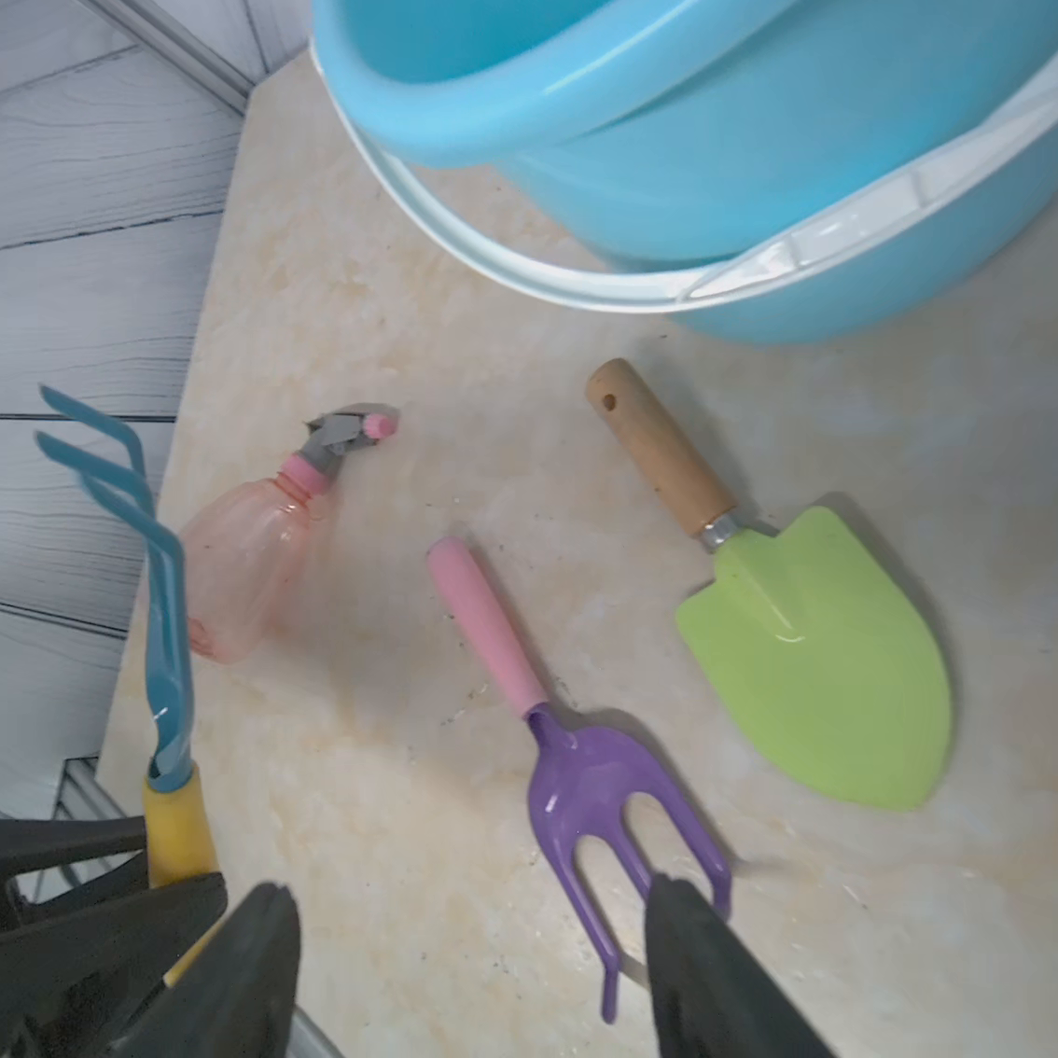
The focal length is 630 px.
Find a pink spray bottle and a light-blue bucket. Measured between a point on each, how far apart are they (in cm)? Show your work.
Pink spray bottle: pixel (245, 542), depth ~ 40.5 cm
Light-blue bucket: pixel (705, 91), depth ~ 11.8 cm
Offset across the image ~ 20.8 cm
Depth offset = 40.5 - 11.8 = 28.7 cm
Straight-line distance = sqrt(offset across the image**2 + depth offset**2) = sqrt(20.8**2 + 28.7**2) = 35.4 cm
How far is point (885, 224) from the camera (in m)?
0.145
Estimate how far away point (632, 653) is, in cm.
27.9
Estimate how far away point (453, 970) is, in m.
0.313
